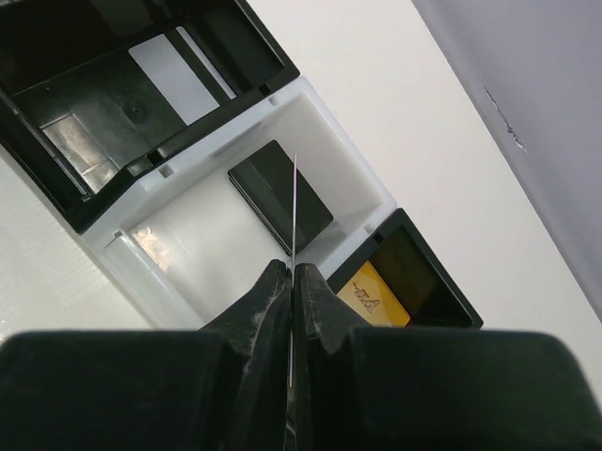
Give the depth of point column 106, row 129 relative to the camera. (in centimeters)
27.5 centimeters.

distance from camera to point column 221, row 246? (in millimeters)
296 millimeters.

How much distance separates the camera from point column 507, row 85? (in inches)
18.4 inches.

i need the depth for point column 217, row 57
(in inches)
12.3 inches.

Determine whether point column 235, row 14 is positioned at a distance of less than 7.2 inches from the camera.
No.

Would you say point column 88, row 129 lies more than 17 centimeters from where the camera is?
Yes.

